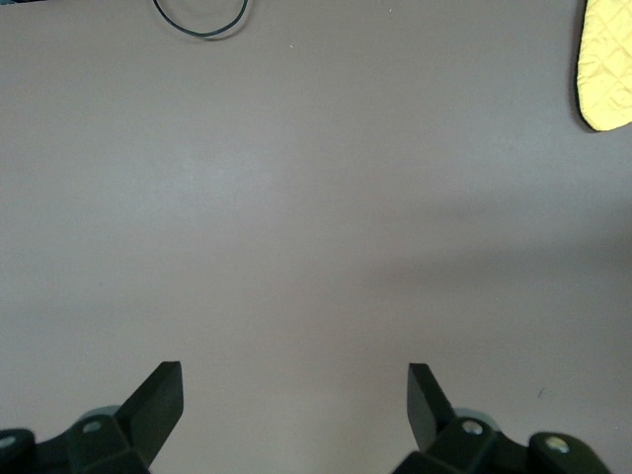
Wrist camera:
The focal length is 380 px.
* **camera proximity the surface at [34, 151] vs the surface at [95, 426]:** The surface at [95, 426].
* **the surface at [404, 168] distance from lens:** 590 mm.
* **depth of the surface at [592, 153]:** 579 mm.
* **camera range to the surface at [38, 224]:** 620 mm.
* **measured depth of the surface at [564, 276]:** 604 mm.
